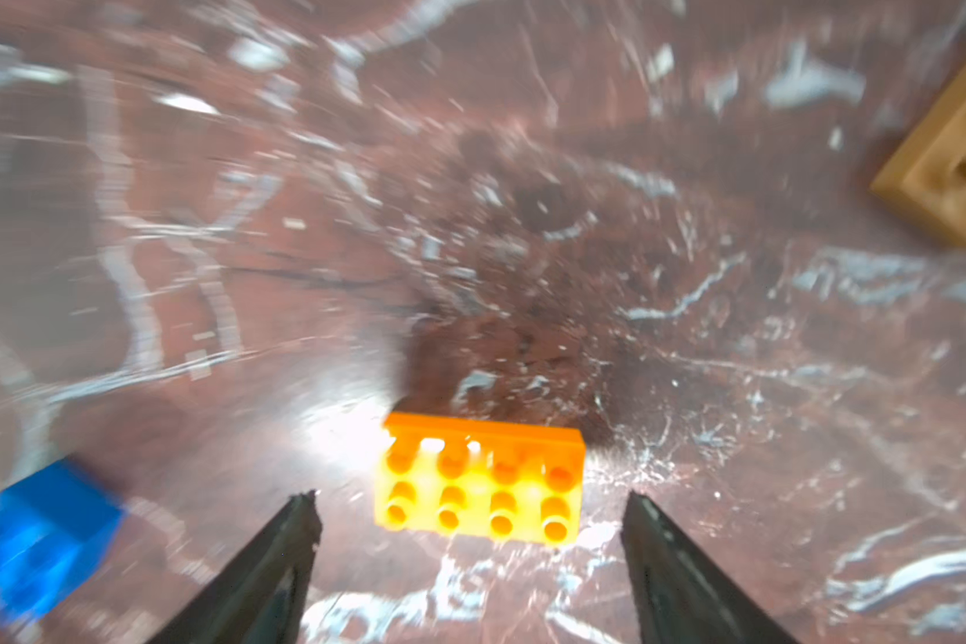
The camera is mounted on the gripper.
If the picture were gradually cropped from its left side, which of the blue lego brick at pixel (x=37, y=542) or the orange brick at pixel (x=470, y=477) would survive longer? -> The orange brick
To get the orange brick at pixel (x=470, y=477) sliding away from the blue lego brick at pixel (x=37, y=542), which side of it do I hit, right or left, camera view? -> Left
